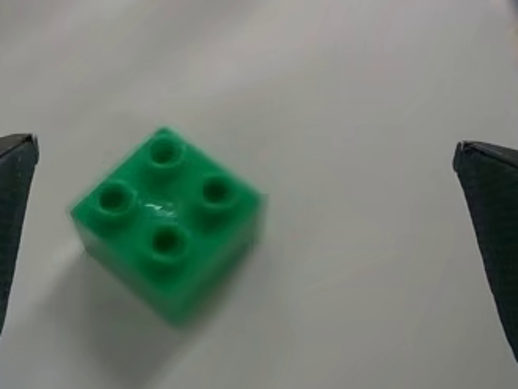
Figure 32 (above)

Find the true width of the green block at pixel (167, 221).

36 millimetres.

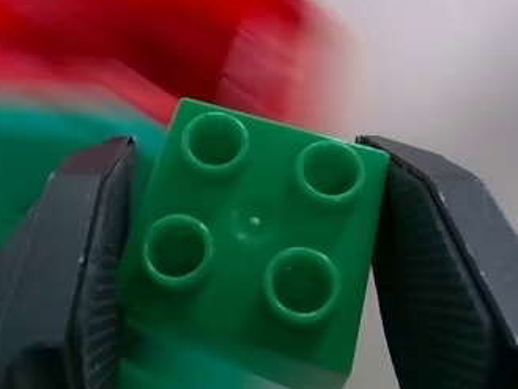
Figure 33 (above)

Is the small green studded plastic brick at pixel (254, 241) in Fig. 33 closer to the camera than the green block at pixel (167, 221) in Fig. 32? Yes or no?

Yes.

